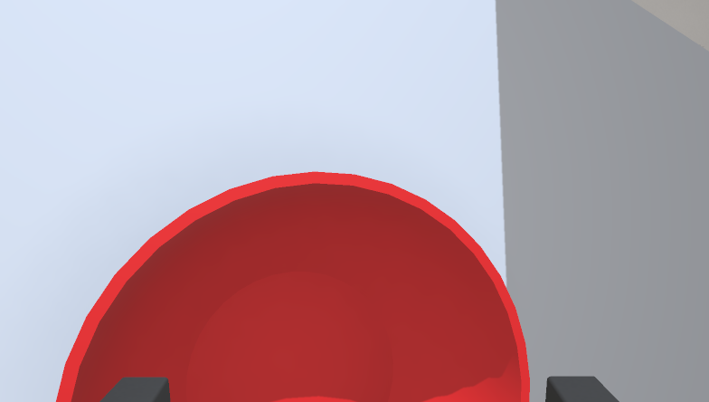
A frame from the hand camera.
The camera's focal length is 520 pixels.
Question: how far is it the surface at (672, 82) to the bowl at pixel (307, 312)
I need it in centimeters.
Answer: 18.2 centimeters

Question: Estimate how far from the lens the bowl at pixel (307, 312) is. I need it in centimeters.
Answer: 16.6 centimeters

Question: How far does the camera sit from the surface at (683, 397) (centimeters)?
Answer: 22.3 centimeters

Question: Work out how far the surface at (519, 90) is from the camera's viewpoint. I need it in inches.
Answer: 7.8 inches

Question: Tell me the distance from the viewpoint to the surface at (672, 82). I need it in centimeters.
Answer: 22.5 centimeters

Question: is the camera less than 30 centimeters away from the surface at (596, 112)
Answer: Yes

